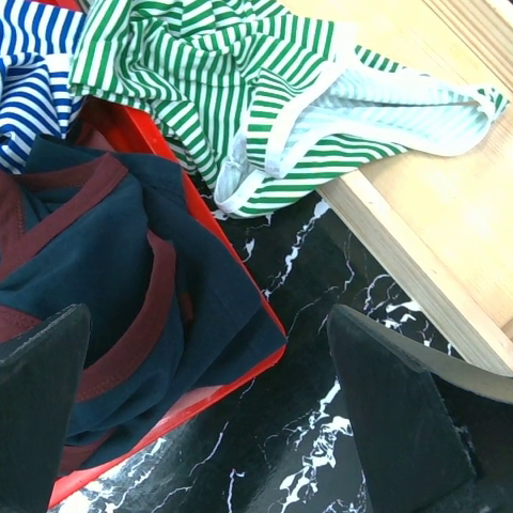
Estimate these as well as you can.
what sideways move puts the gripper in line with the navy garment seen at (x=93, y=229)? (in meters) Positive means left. 0.061
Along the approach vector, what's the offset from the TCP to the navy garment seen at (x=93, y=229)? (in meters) 0.074
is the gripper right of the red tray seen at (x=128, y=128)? Yes
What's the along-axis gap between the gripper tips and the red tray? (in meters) 0.209
